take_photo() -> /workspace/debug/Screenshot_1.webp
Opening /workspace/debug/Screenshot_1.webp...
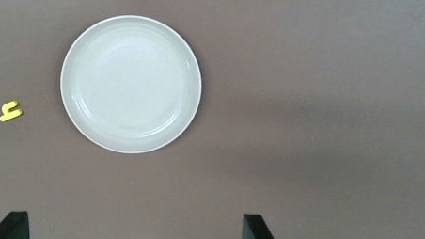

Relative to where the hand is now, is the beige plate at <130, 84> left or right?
left
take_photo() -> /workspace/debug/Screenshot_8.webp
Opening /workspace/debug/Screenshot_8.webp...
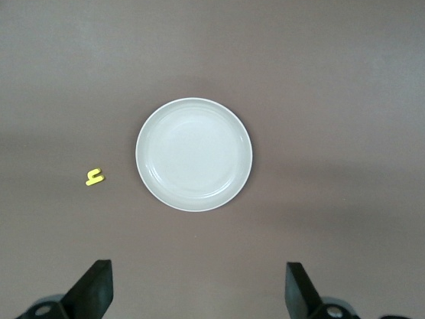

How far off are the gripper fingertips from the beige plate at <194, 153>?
36.7 centimetres
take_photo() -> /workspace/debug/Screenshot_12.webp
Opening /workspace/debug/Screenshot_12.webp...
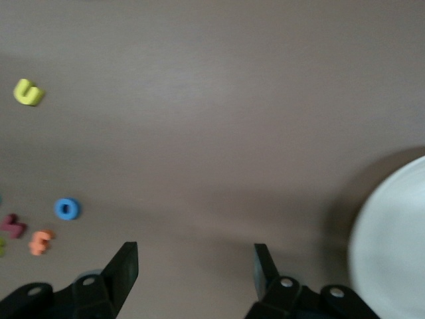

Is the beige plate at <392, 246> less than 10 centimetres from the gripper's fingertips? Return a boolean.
false
